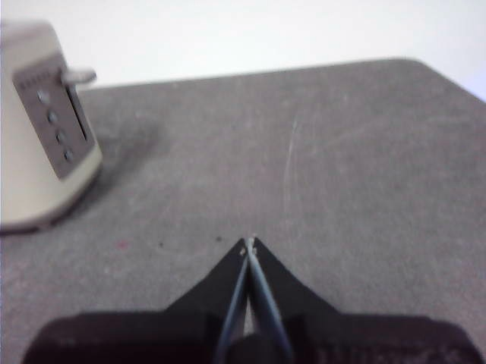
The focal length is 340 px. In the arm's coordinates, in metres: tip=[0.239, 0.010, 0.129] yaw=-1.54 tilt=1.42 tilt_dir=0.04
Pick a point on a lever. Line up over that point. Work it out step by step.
Lever: at (80, 74)
Spot straight below the gripper: below the image
Offset right in the image ~ -0.162 m
Offset up in the image ~ 0.248 m
Image right, in the arm's axes = (cos(yaw), sin(yaw)) = (cos(-1.54), sin(-1.54)) = (0.031, -1.000)
Image up, in the arm's axes = (-sin(yaw), cos(yaw)) = (1.000, 0.031)
Move = offset right * image right + offset up * image up = -0.162 * (0.031, -1.000) + 0.248 * (1.000, 0.031) = (0.243, 0.170) m
Target = tip + move = (0.239, 0.010) + (0.243, 0.170) = (0.482, 0.180) m
Length of the move = sqrt(0.243**2 + 0.170**2) = 0.297 m
Lined up to begin with (within 0.02 m)? 0.297 >= 0.02, so no
